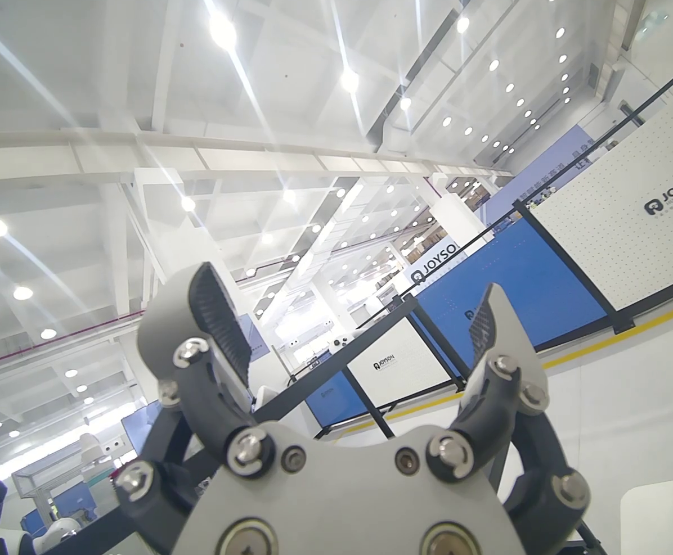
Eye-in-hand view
- Depth to point (131,195), please.
- 5.35m.
- Measure the straight-line distance from point (583,332) to point (573,224).
- 0.84m.
- Could you estimate how far point (569,234) is from the camera?
- 1.83m.
- What's the range from the camera to point (344,261)?
- 12.25m.
- How far is point (583,332) from where the picture was taken?
- 1.91m.
- camera to point (573,224) distance pls
- 1.80m.
- Let me know the depth of point (97,132).
- 4.79m.
- Find the distance between point (344,261) and point (131,195).
- 8.27m.
